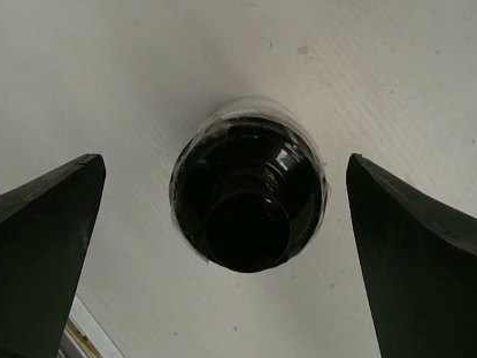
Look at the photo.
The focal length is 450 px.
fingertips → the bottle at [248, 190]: 2.1 centimeters
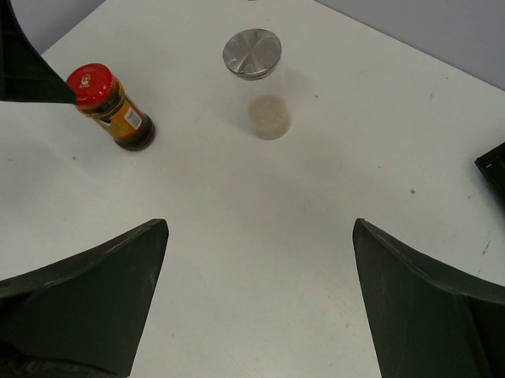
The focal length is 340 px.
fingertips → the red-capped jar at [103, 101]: 36.9 centimeters
